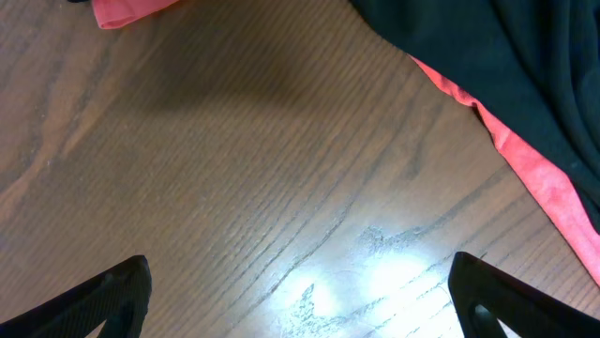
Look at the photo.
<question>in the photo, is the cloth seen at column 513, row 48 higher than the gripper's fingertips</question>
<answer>Yes.</answer>
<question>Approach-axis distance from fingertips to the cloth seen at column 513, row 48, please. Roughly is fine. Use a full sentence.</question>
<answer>For the fingertips to be even with the cloth seen at column 513, row 48, the arm must advance 0.12 m.</answer>
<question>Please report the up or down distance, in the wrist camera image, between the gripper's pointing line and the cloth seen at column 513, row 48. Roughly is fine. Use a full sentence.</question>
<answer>Viewed through the wrist-mounted camera, the cloth seen at column 513, row 48 is displaced vertically from the gripper's boresight by 0.06 m up.</answer>
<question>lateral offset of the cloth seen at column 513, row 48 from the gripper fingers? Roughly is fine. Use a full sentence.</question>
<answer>The left/right displacement of the cloth seen at column 513, row 48 relative to the tool tip is 0.13 m right.</answer>
